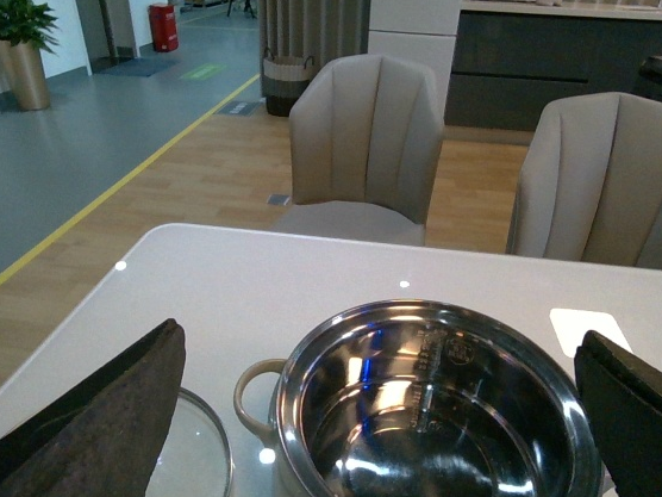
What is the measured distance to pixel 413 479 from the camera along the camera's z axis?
0.412m

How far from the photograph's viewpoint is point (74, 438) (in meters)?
0.067

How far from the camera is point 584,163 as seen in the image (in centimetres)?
111.4

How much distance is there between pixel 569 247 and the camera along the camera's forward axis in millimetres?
1191

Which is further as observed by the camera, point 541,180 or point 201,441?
point 541,180

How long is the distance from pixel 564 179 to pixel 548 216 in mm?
95

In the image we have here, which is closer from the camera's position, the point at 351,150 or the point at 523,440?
the point at 523,440

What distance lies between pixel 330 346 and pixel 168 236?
0.514 meters

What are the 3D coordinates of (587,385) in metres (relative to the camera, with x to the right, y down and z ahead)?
(0.052, 0.028, 0.096)

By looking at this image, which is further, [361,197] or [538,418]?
[361,197]

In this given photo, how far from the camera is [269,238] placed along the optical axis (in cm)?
83.3

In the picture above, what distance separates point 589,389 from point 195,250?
0.757 m

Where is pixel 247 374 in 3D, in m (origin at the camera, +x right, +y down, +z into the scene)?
(-0.069, 0.103, 0.392)

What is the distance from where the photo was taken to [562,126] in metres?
1.101

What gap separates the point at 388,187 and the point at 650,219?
738 mm

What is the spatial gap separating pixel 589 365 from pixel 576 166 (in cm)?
117.1

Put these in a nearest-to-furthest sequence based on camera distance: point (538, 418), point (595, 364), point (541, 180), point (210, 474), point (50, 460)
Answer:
point (50, 460), point (595, 364), point (538, 418), point (210, 474), point (541, 180)

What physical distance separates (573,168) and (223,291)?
34.58 inches

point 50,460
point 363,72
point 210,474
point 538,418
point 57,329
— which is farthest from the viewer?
point 363,72

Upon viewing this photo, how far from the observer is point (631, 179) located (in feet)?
3.633

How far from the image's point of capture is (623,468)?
8.6 centimetres

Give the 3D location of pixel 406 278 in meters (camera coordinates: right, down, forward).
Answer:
(0.118, 0.046, 0.745)

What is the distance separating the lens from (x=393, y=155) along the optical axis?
4.946 feet
